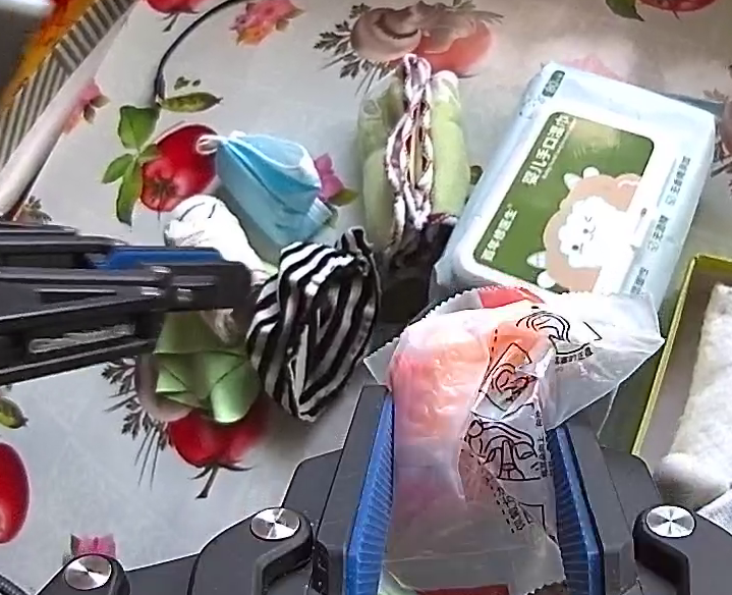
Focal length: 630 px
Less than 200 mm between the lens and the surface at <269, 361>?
No

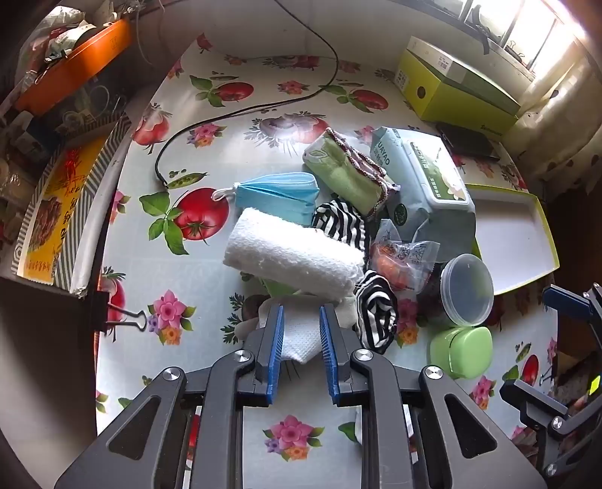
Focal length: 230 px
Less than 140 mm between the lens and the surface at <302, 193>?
No

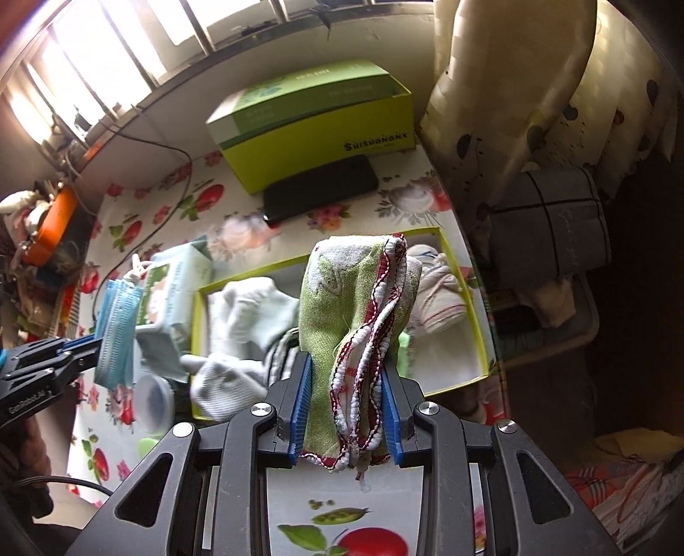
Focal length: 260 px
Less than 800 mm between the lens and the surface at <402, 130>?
Yes

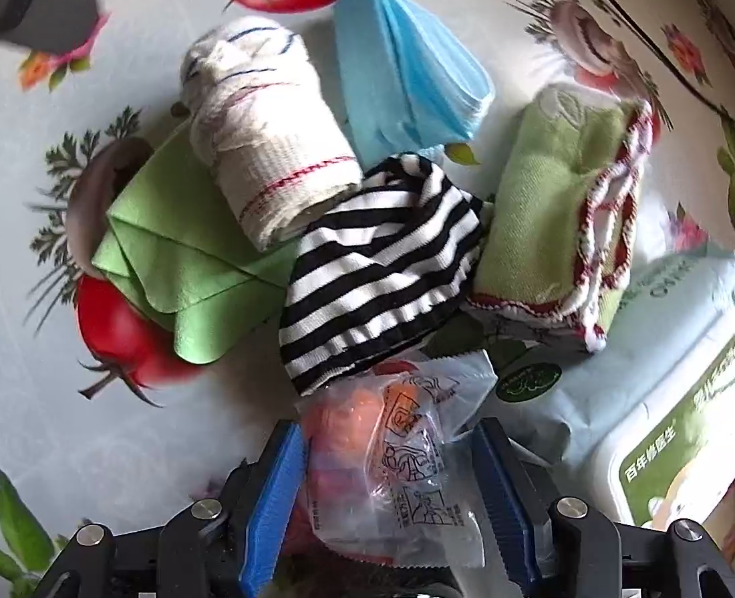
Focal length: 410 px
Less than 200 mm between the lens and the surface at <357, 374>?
Yes

